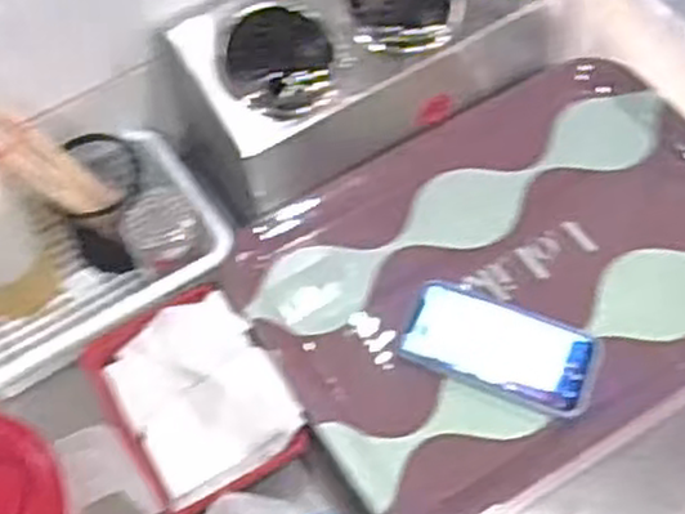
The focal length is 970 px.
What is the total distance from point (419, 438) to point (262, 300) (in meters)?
0.177

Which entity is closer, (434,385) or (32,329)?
(434,385)

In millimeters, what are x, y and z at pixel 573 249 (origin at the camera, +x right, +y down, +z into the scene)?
(200, -7, 840)

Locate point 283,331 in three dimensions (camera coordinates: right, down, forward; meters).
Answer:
(-0.048, 0.061, 0.787)

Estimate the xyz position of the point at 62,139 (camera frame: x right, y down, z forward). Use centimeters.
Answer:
(-25.0, -10.4, 85.6)

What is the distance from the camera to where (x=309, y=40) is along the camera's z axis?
821 millimetres

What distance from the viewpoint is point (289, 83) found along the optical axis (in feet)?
2.483

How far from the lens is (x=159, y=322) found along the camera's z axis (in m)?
0.817

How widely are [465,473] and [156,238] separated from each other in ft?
1.058

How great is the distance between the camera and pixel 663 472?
0.794m

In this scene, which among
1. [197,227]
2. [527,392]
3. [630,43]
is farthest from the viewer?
[630,43]

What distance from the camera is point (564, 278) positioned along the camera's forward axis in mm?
842

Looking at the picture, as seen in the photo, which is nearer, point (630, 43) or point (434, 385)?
point (434, 385)

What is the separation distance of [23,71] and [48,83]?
2.6 cm

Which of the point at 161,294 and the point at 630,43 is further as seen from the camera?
the point at 630,43

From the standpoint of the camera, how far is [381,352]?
77.0 cm

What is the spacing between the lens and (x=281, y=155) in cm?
89.3

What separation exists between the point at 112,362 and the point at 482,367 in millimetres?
314

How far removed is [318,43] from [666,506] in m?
0.478

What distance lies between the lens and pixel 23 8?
0.749 m

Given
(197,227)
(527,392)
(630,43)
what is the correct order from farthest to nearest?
1. (630,43)
2. (197,227)
3. (527,392)

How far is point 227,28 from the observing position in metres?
0.812

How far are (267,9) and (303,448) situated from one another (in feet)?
1.193
